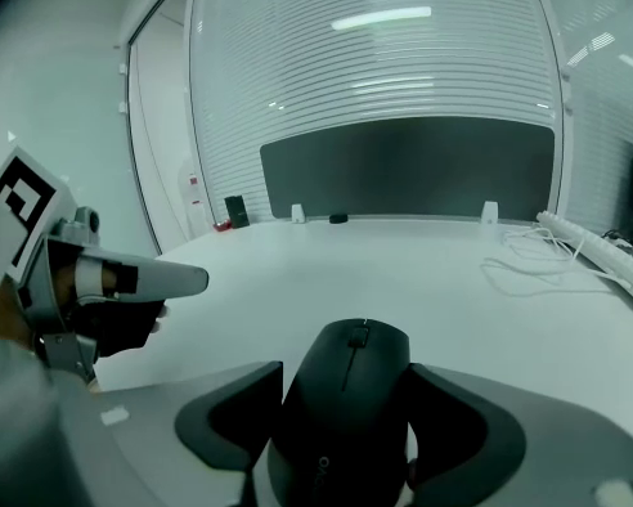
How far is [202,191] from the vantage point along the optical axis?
0.812 metres

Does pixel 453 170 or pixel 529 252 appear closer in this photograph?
pixel 529 252

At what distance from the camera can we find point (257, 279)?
0.964ft

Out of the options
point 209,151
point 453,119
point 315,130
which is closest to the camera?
point 453,119

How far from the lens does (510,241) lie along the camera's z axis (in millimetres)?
261

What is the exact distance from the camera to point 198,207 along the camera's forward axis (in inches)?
71.09

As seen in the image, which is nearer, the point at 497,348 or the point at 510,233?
the point at 497,348

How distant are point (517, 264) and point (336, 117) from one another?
1.729 ft

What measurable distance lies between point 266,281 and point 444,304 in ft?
0.772

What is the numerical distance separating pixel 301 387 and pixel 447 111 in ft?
1.875

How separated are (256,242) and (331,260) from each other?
25.3 centimetres

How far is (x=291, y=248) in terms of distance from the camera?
0.398m

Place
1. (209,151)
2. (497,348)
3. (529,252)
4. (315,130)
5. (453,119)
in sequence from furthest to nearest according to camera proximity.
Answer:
(209,151) > (315,130) > (453,119) > (529,252) > (497,348)

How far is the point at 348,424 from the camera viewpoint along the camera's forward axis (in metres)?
0.066

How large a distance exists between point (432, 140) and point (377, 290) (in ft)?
1.273

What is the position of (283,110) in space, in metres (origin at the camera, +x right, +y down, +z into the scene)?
(-0.110, -0.430, 0.525)

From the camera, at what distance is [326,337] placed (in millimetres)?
105

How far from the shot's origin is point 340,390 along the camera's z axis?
0.078m

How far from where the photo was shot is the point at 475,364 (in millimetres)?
97

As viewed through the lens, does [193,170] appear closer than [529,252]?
No

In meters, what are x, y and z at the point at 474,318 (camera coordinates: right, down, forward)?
(0.143, 0.058, 0.135)

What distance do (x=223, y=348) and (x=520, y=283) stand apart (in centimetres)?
34.1

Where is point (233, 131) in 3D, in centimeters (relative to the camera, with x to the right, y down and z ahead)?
(-30.6, -43.3, 63.3)
